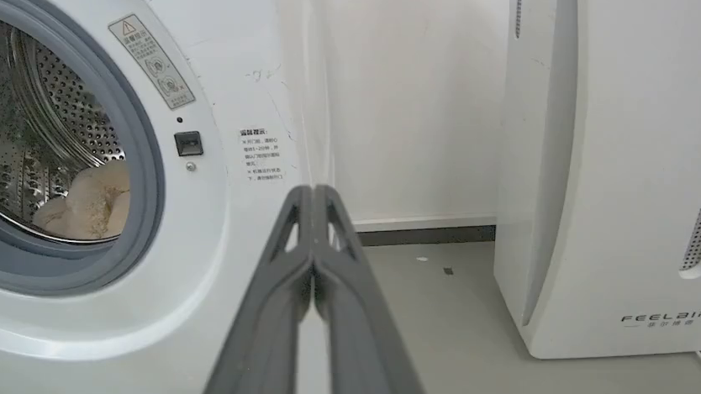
Input: Could you check which is nearer to the camera, pixel column 75, row 286 or pixel column 453, row 29?
Output: pixel column 75, row 286
Input: Could you check which is nearer to the camera, pixel column 386, row 213 or pixel column 203, row 11?
Output: pixel column 203, row 11
Input: Could you check which is nearer to the camera, pixel column 660, row 2 or pixel column 332, row 46?
Output: pixel column 660, row 2
Input: Can you tell how far pixel column 467, row 85 is from the camera (m)? Digits only.
Output: 0.830
Input: How distant is pixel column 75, row 286 from pixel column 386, row 213 (m)? Digits only.
Output: 0.668
